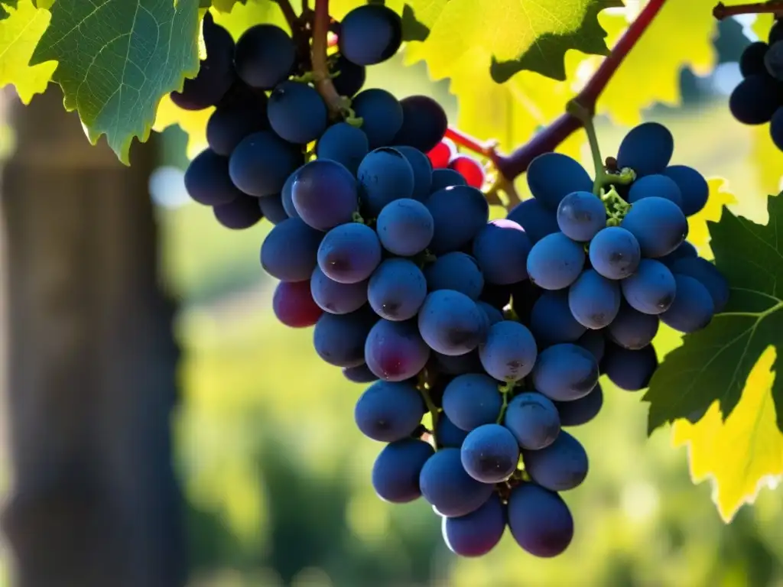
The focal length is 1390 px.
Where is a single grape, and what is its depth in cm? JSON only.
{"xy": [209, 70], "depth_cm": 35.3}
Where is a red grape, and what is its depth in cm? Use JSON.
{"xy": [295, 304], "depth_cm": 35.3}
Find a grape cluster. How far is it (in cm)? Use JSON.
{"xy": [454, 278], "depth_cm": 33.1}
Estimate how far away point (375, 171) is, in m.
0.330
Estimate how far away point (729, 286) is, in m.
0.360
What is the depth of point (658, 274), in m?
0.324
